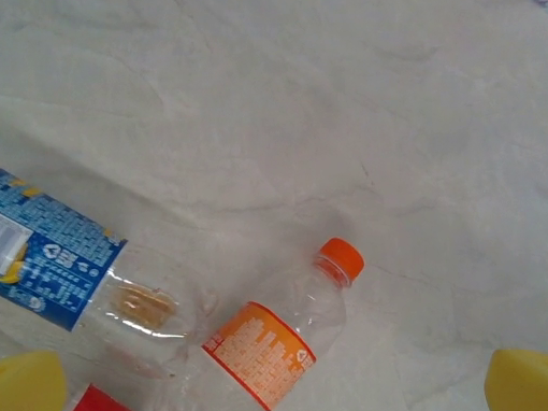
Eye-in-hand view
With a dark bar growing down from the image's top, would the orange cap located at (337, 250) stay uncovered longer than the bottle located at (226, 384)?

No.

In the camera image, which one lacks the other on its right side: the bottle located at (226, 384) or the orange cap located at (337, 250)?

The orange cap.

